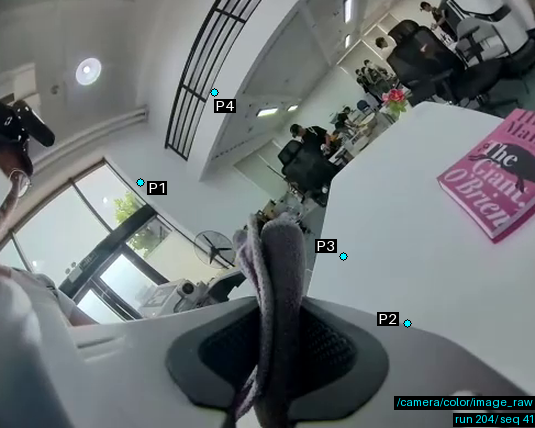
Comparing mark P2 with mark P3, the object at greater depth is mark P3.
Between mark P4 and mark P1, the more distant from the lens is mark P1.
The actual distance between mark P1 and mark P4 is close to 2.3 metres.
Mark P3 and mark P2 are 0.2 metres apart.
